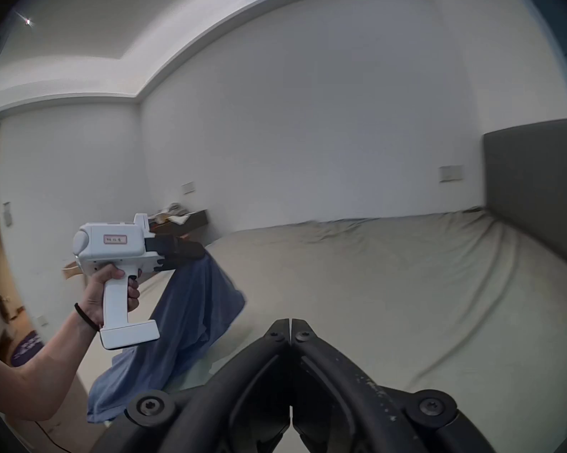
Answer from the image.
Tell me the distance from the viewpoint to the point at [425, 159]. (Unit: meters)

1.03 meters

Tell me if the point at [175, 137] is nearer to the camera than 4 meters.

yes

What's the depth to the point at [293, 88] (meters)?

1.24 meters

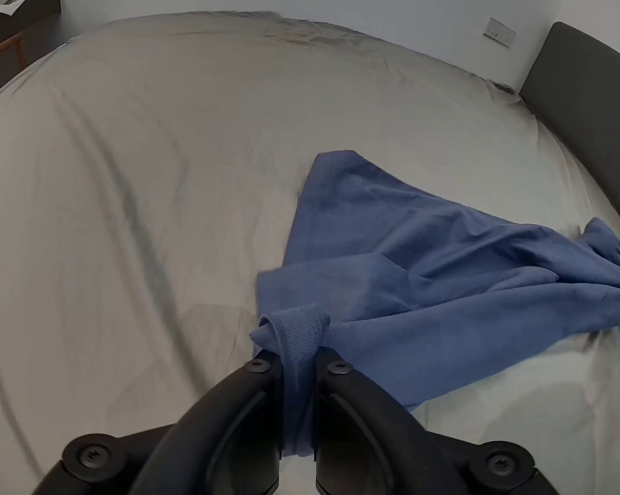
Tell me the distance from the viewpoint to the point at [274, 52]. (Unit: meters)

0.52 meters

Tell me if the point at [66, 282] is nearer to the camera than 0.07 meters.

no

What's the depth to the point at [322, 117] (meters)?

0.36 meters

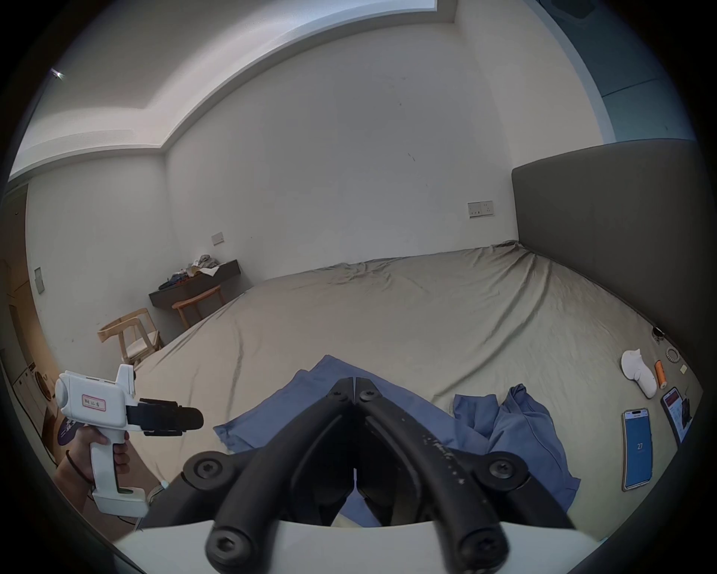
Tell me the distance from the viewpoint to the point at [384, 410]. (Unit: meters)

0.07 meters

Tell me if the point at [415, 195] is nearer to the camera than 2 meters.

yes

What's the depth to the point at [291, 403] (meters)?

0.38 meters

